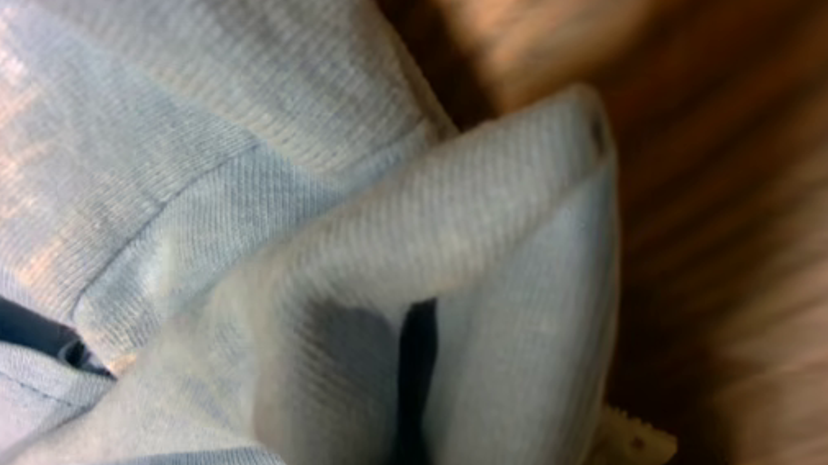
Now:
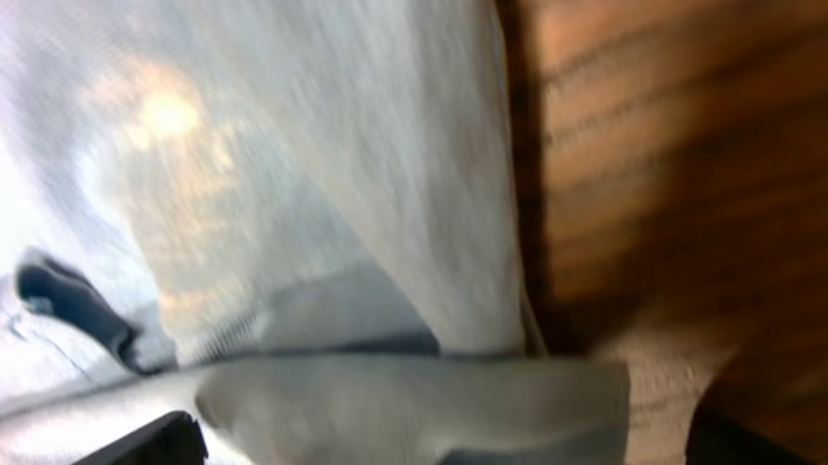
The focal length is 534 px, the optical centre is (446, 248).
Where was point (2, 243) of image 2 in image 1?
out of view
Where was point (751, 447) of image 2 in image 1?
on the gripper
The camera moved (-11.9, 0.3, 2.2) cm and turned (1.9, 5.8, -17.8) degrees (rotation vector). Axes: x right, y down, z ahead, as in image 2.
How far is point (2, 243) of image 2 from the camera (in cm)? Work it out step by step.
In image 1: out of view, so can't triangulate
Depth ≈ 12.0 cm
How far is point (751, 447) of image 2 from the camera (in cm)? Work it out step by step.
In image 1: it moves with the camera, so can't triangulate
Depth ≈ 7.8 cm
